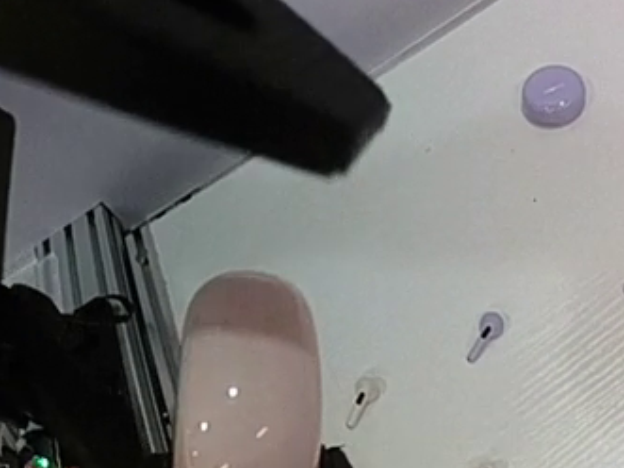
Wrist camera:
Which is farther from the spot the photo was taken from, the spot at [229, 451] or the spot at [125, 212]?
The spot at [125, 212].

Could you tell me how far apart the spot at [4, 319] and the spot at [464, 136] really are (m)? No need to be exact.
0.40m.

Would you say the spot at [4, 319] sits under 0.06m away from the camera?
No.

